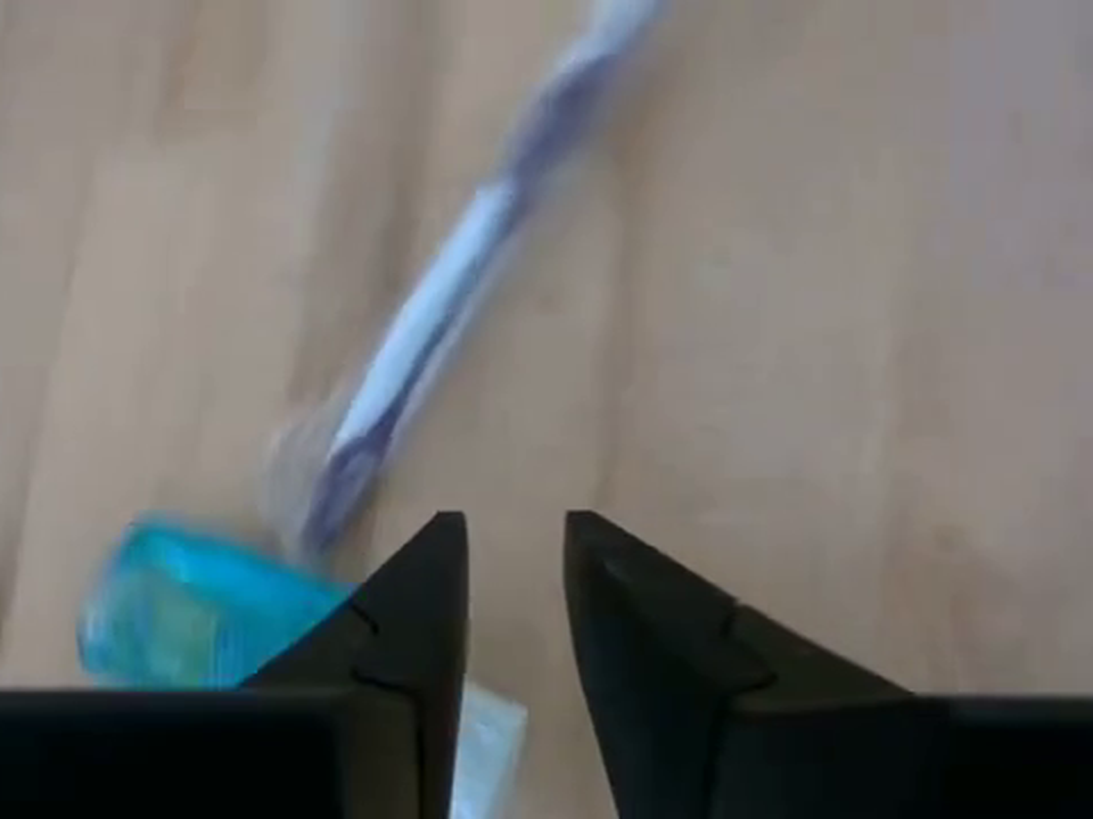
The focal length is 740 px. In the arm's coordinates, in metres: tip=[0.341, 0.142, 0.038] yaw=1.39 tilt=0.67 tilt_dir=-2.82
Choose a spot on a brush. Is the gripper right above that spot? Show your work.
Brush: pixel (440, 296)
Going straight down, the gripper lands at: (563, 547)
Offset right in the picture ~ -0.020 m
Offset up in the picture ~ 0.049 m
Picture right, in the arm's axes = (cos(yaw), sin(yaw)) = (cos(1.39), sin(1.39)) = (0.180, 0.984)
Picture up, in the arm's axes = (-sin(yaw), cos(yaw)) = (-0.984, 0.180)
Move = offset right * picture right + offset up * picture up = -0.020 * (0.180, 0.984) + 0.049 * (-0.984, 0.180) = (-0.052, -0.011) m
New position = tip + move = (0.341, 0.142) + (-0.052, -0.011) = (0.289, 0.131) m
Length of the move = sqrt((-0.052)**2 + (-0.011)**2) = 0.053 m
Lined up (within 0.02 m)? 0.053 >= 0.02, so no
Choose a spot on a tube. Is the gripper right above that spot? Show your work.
Tube: pixel (176, 626)
Going straight down, the gripper lands at: (563, 547)
Offset right in the picture ~ -0.070 m
Offset up in the picture ~ -0.016 m
Picture right, in the arm's axes = (cos(yaw), sin(yaw)) = (cos(1.39), sin(1.39)) = (0.180, 0.984)
Picture up, in the arm's axes = (-sin(yaw), cos(yaw)) = (-0.984, 0.180)
Move = offset right * picture right + offset up * picture up = -0.070 * (0.180, 0.984) + (-0.016) * (-0.984, 0.180) = (0.003, -0.072) m
New position = tip + move = (0.341, 0.142) + (0.003, -0.072) = (0.344, 0.070) m
Length of the move = sqrt(0.003**2 + (-0.072)**2) = 0.072 m
Lined up (within 0.02 m)? 0.072 >= 0.02, so no
